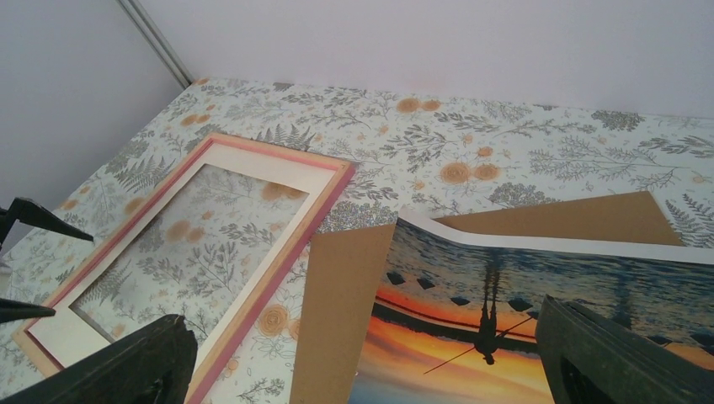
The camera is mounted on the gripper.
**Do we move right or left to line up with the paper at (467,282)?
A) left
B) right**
B

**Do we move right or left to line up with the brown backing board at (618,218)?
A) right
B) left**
A

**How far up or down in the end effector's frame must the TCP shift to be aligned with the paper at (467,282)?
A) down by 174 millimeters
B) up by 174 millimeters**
A

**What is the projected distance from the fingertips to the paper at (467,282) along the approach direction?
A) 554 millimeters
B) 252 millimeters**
B

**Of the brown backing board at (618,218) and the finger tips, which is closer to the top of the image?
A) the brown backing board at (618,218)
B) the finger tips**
A

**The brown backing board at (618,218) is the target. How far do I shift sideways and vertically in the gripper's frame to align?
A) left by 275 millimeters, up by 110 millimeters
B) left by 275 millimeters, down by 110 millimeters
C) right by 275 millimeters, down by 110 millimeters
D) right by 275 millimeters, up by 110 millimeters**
C

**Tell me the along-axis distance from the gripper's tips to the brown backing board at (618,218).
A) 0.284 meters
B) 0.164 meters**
A

